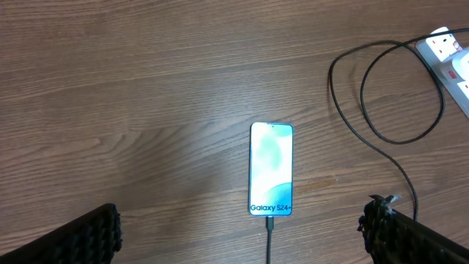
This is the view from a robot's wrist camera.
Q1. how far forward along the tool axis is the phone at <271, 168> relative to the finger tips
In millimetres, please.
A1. 272 millimetres.

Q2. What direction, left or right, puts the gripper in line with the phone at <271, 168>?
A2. Right.

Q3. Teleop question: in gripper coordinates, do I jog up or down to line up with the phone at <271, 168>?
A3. Down.

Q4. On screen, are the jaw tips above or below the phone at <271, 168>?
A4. Below.

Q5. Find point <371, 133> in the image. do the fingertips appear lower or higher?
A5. Lower.

